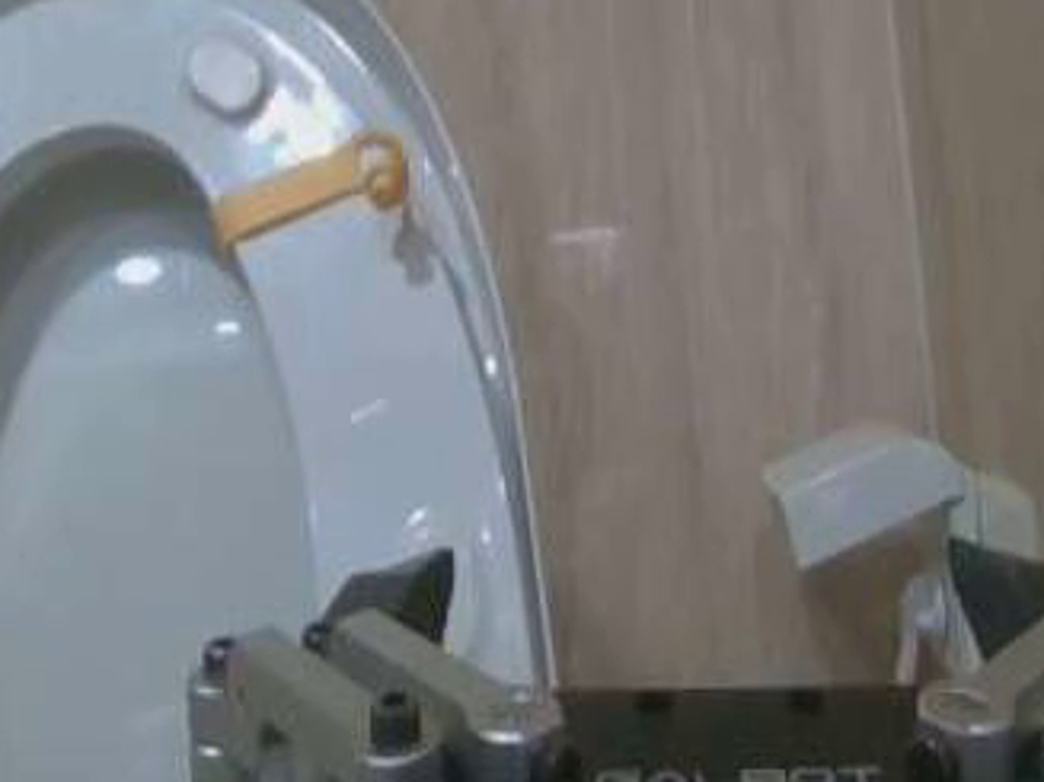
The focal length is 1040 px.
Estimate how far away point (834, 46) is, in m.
0.774
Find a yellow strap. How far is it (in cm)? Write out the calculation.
Location: (371, 164)
Edge pixels: (214, 210), (407, 164)
Size in the image = √((407 - 214)² + (210 - 164)²) = 198 px
Physical size ≈ 8.6 cm
Distance = focal length · physical size / size in the image = 1040 · 8.6 / 198 = 45.2 cm
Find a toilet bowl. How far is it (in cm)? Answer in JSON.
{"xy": [36, 391], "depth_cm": 47.1}
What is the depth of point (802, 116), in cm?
76.5
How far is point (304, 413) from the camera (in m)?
0.413
